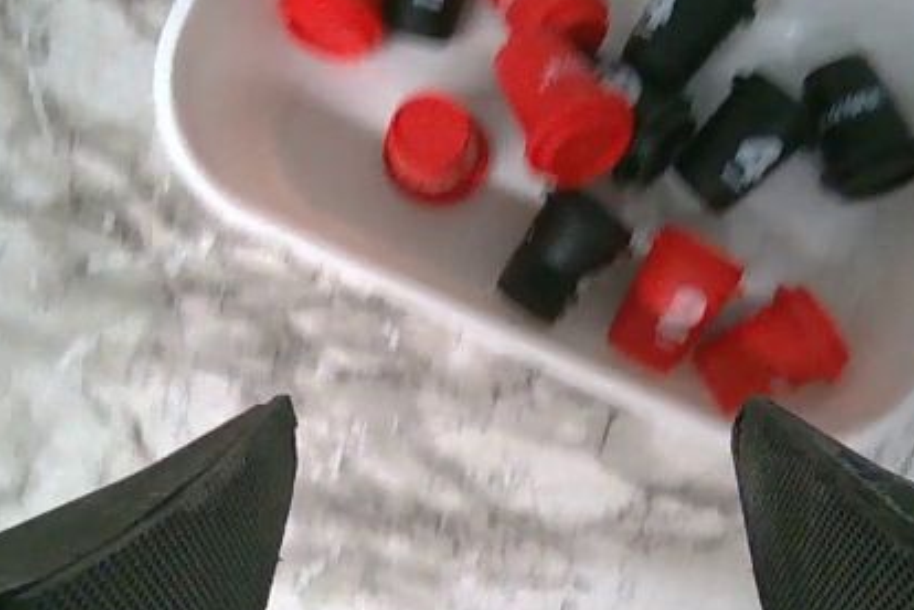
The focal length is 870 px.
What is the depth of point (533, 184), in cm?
30.7
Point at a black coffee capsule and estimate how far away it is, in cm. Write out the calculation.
Location: (873, 155)
Endpoints: (810, 74), (896, 189)
Size in pixels = sqrt((896 - 810)^2 + (189 - 74)^2) = 144 px
True size: about 4.8 cm
Depth = focal length * true size / size in pixels = 870 * 4.8 / 144 = 29.0 cm
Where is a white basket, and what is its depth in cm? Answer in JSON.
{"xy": [270, 129], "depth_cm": 30.7}
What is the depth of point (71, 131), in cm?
31.4
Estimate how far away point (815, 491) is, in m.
0.11
